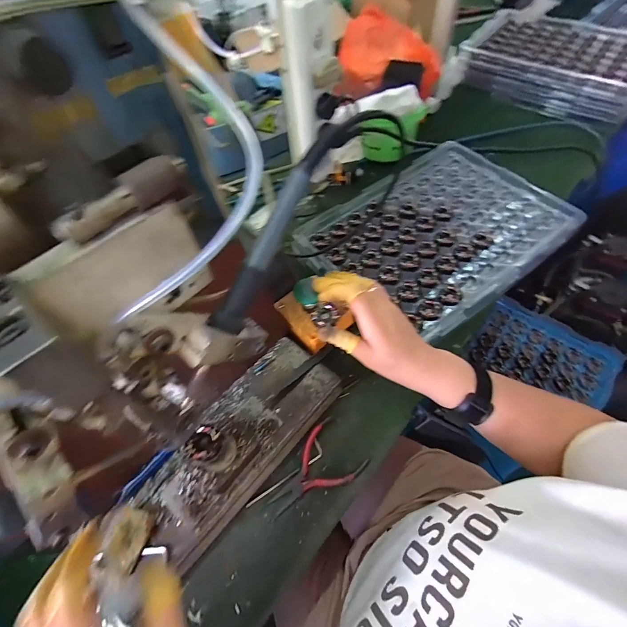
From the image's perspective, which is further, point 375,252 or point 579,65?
point 579,65

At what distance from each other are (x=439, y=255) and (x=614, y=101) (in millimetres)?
552

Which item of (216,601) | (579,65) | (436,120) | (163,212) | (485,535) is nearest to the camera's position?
(163,212)

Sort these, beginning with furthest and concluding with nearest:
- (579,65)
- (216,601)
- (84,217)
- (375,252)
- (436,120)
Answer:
(436,120) > (579,65) > (375,252) > (216,601) > (84,217)

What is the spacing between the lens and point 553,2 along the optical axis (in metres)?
1.12

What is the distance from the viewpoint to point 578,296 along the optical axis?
720mm

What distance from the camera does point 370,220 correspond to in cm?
54.7

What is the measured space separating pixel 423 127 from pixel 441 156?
1.291 ft

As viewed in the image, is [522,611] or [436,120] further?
[436,120]

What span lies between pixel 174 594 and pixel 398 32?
2.814 ft

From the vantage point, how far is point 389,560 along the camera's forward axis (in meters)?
0.30

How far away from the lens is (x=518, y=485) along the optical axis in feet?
0.89

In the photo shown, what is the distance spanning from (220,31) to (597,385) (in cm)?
128.9

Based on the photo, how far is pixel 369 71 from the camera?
0.66 m

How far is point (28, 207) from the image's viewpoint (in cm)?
18.2

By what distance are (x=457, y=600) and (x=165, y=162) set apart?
332 mm

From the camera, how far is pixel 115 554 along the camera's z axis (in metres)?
0.30

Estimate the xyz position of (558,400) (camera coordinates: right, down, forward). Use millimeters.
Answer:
(273, 98, 359)

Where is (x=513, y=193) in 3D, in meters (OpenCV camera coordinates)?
(0.341, -0.203, 0.566)

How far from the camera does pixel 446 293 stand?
0.46 metres

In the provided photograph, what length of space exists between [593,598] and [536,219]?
529 mm

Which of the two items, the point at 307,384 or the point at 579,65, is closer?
the point at 307,384

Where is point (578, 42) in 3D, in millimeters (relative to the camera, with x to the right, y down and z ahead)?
(607, -619, 777)
